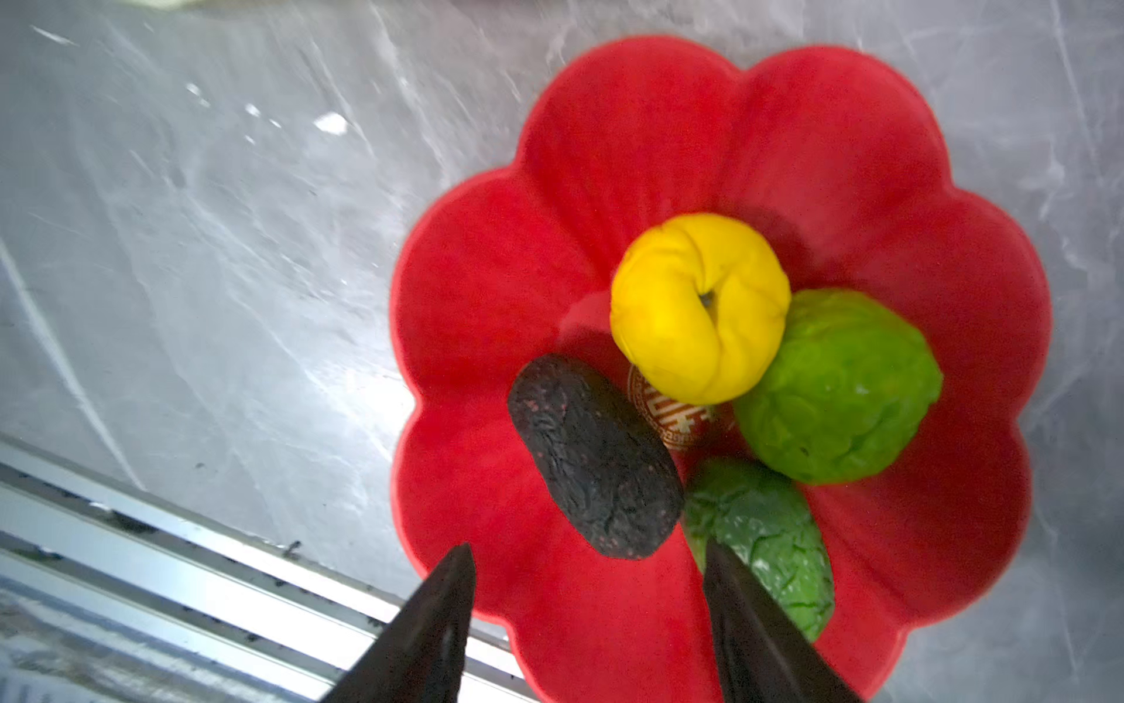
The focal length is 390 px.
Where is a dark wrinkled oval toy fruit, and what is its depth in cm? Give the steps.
Position in the image: (603, 460)
Endpoints: (548, 489), (644, 420)
Size in the image = √((644 − 548)² + (489 − 420)²) = 118 px
Physical size ≈ 4.4 cm
Distance from the camera = focal length × physical size ÷ size in the image = 390 × 4.4 ÷ 118 = 14.5 cm
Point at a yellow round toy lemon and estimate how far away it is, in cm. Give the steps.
Position in the image: (700, 282)
Endpoints: (613, 279), (781, 335)
Size in the image = √((781 − 613)² + (335 − 279)²) = 177 px
Physical size ≈ 5.9 cm
Distance from the camera = focal length × physical size ÷ size in the image = 390 × 5.9 ÷ 177 = 13.0 cm
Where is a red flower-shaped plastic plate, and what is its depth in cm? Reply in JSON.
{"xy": [802, 144], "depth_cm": 15.9}
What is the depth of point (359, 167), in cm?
18.4
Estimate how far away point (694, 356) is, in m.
0.127
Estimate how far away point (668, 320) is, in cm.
12.6
